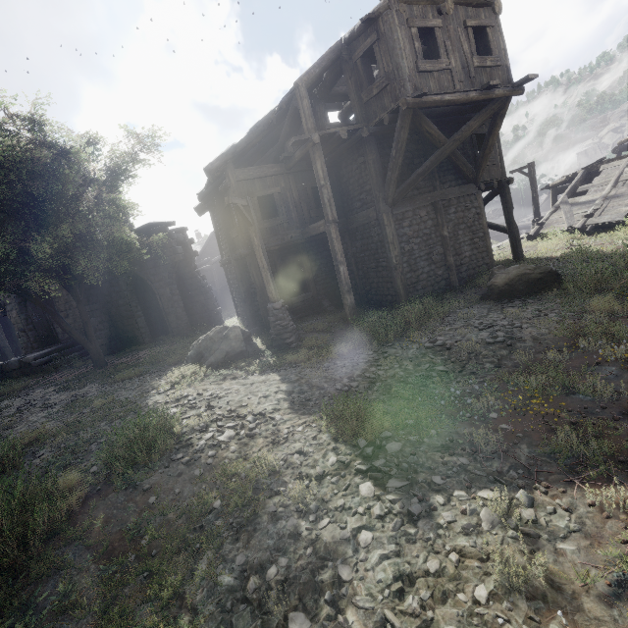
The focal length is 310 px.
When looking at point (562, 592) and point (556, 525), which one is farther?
point (556, 525)

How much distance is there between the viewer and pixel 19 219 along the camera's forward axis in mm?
12133

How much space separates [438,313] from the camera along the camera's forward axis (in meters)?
9.56

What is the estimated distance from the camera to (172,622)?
3.03 metres

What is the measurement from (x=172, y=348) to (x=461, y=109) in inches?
597

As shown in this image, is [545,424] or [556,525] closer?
[556,525]

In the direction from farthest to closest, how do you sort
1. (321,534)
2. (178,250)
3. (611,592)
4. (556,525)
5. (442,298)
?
(178,250) → (442,298) → (321,534) → (556,525) → (611,592)

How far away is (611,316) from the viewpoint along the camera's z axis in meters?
6.95

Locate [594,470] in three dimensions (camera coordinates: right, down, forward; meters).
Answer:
(3.00, 1.68, 3.36)

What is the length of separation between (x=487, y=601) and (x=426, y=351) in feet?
18.7

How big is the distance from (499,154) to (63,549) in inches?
730

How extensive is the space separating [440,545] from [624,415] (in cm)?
312

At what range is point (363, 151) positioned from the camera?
1165 centimetres

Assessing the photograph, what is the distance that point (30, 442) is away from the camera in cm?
720

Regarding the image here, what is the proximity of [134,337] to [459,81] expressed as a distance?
2014cm

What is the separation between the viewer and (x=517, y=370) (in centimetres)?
628

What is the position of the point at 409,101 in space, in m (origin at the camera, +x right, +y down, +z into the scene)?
(2.82, -6.26, 9.26)

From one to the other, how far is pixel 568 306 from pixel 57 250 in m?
17.1

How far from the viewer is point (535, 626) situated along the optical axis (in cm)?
235

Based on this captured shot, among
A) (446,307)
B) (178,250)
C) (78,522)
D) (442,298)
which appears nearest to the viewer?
(78,522)

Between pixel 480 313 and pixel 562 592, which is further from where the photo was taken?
pixel 480 313

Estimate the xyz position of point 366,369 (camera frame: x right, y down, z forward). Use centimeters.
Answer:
(127, 134, 759)

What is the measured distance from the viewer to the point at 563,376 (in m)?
5.35
